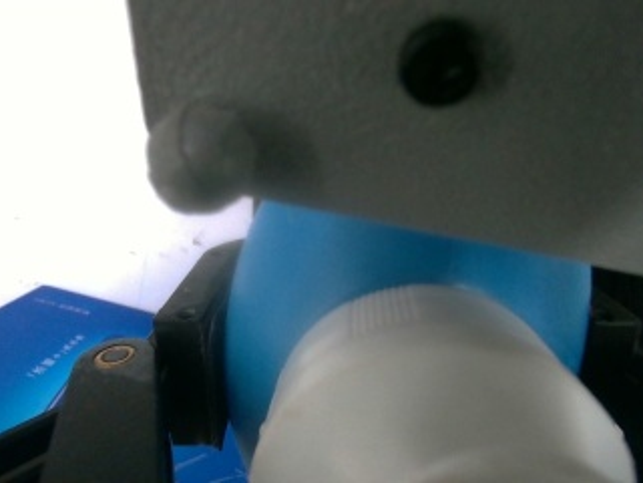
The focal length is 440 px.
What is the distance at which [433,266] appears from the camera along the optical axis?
7.1 cm

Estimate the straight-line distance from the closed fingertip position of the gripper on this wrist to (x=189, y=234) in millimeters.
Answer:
282

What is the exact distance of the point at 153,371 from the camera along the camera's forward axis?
7.0 centimetres

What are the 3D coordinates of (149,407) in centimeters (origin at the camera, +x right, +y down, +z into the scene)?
(-2.4, 2.4, 6.2)

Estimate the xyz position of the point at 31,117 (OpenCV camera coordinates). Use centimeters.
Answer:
(-23.0, -9.8, 34.7)

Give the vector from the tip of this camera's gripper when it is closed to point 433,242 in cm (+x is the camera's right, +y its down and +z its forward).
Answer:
(0.7, -0.7, -4.2)

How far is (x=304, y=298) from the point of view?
0.074m

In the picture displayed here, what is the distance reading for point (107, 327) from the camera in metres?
0.353

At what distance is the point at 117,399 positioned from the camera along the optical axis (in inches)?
2.49

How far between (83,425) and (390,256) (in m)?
0.050

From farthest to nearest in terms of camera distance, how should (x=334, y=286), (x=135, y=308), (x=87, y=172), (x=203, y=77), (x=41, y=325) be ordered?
1. (x=135, y=308)
2. (x=87, y=172)
3. (x=41, y=325)
4. (x=334, y=286)
5. (x=203, y=77)

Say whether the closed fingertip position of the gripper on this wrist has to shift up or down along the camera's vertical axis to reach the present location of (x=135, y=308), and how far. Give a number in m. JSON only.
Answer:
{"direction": "down", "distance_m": 0.052}

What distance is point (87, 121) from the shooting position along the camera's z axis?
1.131ft

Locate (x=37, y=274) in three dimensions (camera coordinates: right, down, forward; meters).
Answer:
(-0.252, 0.029, 0.388)

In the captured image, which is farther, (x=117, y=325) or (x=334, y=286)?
(x=117, y=325)

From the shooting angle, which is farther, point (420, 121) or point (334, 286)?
point (334, 286)

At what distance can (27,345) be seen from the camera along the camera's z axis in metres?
0.309

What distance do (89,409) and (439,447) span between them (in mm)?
48

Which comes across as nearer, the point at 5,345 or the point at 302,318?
the point at 302,318

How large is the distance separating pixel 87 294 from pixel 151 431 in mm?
382

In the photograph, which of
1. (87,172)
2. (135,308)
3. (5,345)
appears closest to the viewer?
(5,345)

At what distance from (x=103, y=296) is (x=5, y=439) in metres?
0.357

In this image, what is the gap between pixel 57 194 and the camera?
364 millimetres

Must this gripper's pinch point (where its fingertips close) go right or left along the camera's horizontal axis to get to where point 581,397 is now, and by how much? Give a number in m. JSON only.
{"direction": "right", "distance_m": 0.020}

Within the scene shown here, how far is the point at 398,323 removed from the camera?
6.0 cm

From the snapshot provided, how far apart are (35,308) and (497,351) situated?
0.393 meters
